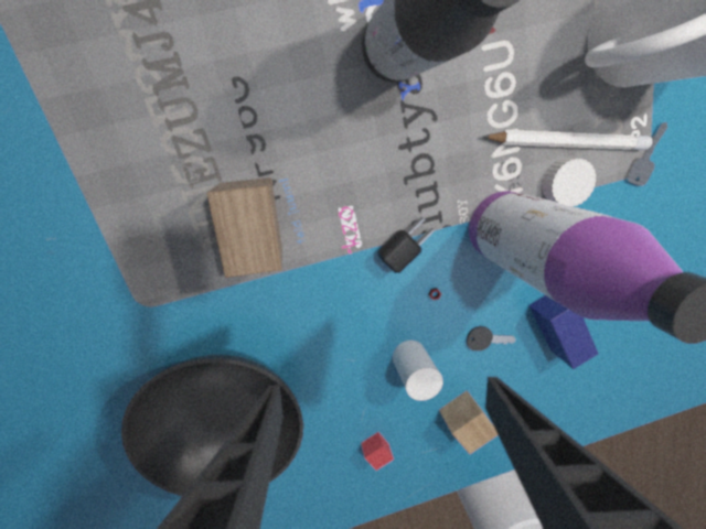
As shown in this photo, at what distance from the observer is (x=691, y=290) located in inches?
6.43

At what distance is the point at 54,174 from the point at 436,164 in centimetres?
27.3

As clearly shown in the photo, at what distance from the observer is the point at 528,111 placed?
0.30 meters

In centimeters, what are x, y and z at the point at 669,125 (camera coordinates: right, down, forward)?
(26.6, -11.7, 32.2)

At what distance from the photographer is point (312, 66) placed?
26.5cm

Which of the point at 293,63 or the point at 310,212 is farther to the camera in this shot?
the point at 310,212

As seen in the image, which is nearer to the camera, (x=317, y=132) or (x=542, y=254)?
(x=542, y=254)

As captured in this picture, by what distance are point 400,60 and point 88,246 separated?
0.25 m

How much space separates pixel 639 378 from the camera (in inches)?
16.26

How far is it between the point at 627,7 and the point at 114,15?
33.1 centimetres

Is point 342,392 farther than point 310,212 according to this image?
Yes

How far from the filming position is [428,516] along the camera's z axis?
171.8 centimetres

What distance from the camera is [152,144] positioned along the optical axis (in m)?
0.27

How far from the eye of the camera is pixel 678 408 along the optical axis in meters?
0.44

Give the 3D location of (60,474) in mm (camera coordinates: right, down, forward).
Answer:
(-259, 186, 338)

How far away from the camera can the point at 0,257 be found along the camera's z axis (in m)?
0.27

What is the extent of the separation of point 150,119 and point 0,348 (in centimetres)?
21.4
